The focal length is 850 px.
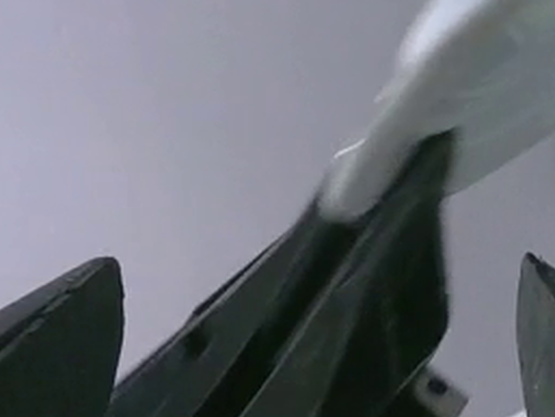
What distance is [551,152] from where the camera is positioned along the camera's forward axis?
829mm

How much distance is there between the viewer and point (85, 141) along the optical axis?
0.764 meters

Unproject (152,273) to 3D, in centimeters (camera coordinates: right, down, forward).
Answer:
(-11.6, 6.0, 81.3)

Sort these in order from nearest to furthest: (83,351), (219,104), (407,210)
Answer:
1. (83,351)
2. (407,210)
3. (219,104)

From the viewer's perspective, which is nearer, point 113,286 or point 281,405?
point 113,286

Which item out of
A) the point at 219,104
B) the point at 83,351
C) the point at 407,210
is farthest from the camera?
the point at 219,104

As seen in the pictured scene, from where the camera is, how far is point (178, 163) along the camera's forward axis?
78.1 centimetres

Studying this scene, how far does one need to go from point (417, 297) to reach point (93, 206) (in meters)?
0.588

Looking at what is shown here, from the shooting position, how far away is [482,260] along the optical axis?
33.99 inches

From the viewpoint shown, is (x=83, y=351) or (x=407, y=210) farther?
(x=407, y=210)

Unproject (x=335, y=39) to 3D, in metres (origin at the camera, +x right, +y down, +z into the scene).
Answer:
(0.053, -0.152, 0.761)

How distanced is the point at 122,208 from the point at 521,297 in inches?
26.54

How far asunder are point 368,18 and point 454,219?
0.223 m

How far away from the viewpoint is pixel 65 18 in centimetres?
72.7

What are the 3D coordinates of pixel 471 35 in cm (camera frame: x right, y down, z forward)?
(4.0, -3.5, 16.9)

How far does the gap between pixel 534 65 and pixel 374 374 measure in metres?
0.096

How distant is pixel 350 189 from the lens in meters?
0.201

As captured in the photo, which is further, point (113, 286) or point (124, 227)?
point (124, 227)

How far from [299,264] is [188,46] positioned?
56.3 cm

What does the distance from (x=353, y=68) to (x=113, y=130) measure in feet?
0.728

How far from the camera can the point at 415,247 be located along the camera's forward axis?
0.711 feet

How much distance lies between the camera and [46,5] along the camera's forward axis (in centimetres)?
72.2

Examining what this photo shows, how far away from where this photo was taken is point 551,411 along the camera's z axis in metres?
0.117
